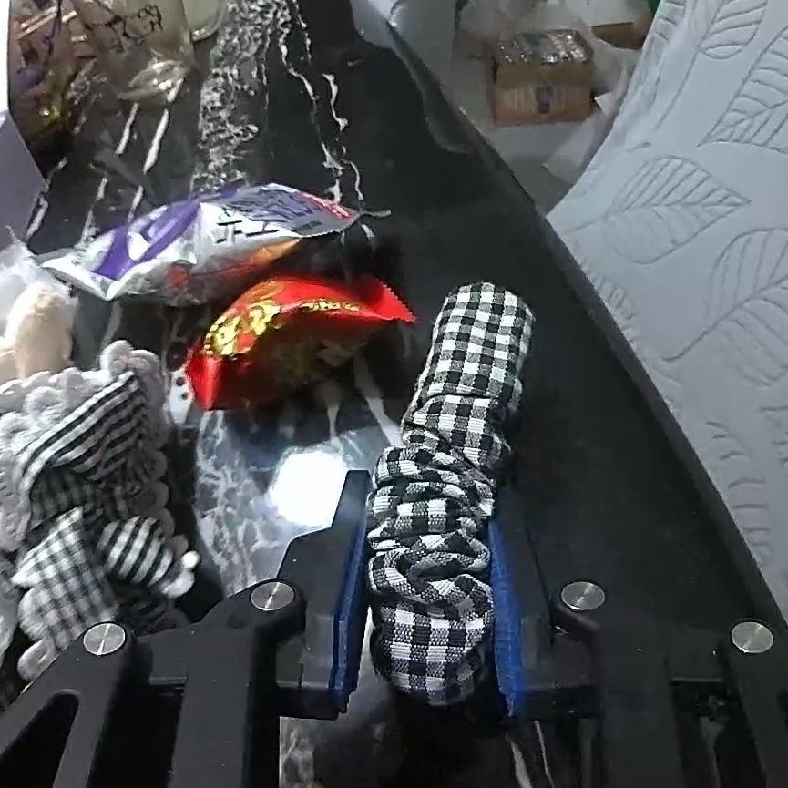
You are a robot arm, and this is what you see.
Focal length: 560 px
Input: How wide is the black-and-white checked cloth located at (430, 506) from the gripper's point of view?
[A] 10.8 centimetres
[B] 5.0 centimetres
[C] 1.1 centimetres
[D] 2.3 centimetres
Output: [D]
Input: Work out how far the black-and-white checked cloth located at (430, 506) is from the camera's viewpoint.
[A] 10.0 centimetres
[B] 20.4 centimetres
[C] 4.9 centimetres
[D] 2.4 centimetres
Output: [A]
